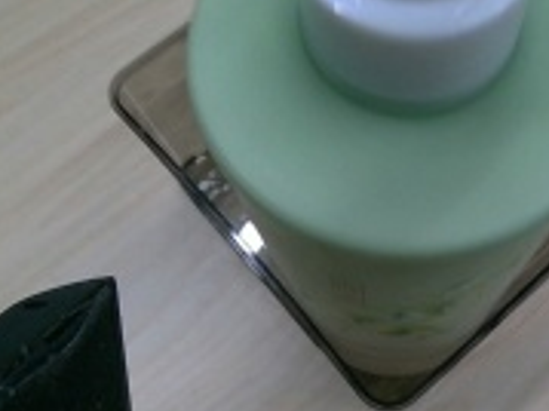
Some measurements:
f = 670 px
the bottle at (415, 161) depth - 0.106 m
the spot at (332, 142) range from camera - 0.109 m
the spot at (479, 35)-the spot at (50, 16) closer to camera - the spot at (479, 35)
camera-nearest of the spot at (391, 170) and the spot at (47, 256) - the spot at (391, 170)
which farther the spot at (458, 213) or the spot at (412, 299) - the spot at (412, 299)
measured distance the spot at (332, 142) to the bottle at (415, 161) - 0.014 m
the spot at (458, 213) / the spot at (479, 35) distance - 0.029 m
